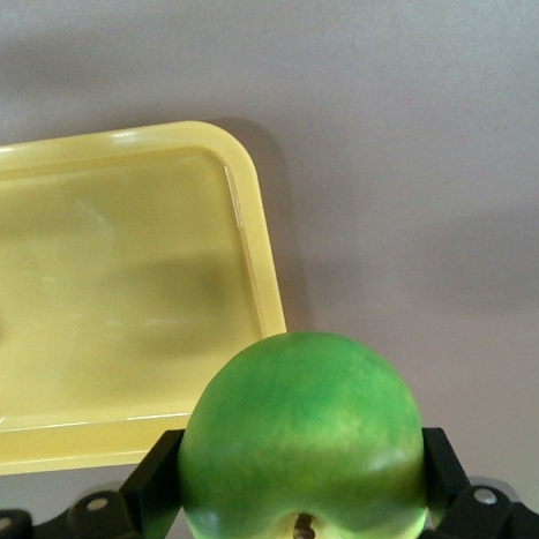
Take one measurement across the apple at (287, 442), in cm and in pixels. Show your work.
Actual span ≈ 7.2 cm
Edges: (181, 442), (424, 442)
Span in the image = 424 − 181 = 243 px
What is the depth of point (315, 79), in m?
0.28
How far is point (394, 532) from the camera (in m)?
0.12
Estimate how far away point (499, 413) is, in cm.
39.1
